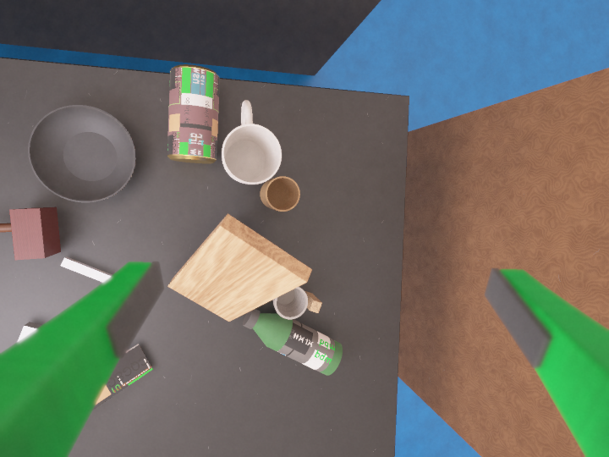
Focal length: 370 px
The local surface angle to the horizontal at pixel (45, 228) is 88 deg.
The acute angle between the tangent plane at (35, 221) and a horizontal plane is 1 deg.
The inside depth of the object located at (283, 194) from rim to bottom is 0.062 m.
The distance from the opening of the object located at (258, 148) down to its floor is 0.091 m.
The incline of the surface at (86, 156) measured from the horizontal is 0 deg.
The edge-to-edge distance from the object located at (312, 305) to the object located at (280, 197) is 0.141 m.
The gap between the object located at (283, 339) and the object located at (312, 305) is 0.028 m.
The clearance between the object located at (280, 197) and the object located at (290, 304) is 0.112 m.
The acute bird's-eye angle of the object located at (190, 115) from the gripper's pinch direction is 87 deg.
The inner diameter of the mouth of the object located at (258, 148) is 0.072 m.
